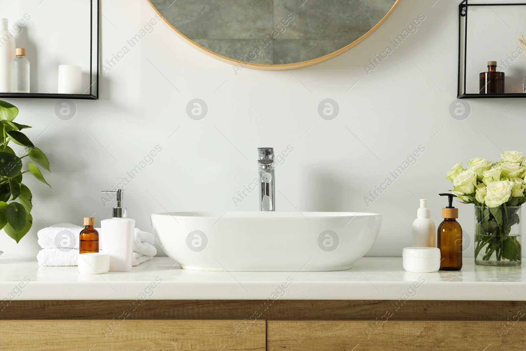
The width across the white soap dispenser at (118, 236) works out to 8 centimetres.
The width across the glass vase at (497, 236) works out to 12 centimetres.
The width across the amber soap dispenser at (449, 237) works out to 6 centimetres.
A ruler laid along the folded white towel at (68, 245) would read about 30 centimetres.
The true length of the amber soap dispenser at (449, 237), not its pixel size, is 19 centimetres.
Lengthwise, the small white jar with lid at (421, 259) comes in at around 9 centimetres.
At full length, the white soap dispenser at (118, 236) measures close to 20 centimetres.
The camera is separated from the white ceramic vessel sink at (267, 240) by 130 centimetres.
